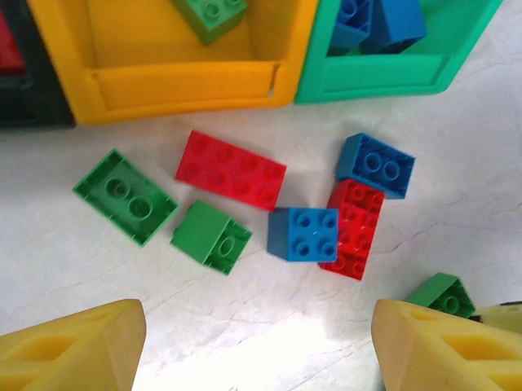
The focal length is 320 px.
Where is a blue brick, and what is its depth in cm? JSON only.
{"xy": [397, 19], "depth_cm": 21.2}
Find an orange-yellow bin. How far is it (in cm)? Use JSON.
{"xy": [129, 60], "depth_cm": 19.4}
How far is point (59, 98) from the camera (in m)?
0.15
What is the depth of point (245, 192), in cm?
19.5
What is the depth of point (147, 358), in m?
0.20
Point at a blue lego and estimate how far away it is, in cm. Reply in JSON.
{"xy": [303, 234], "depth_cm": 18.5}
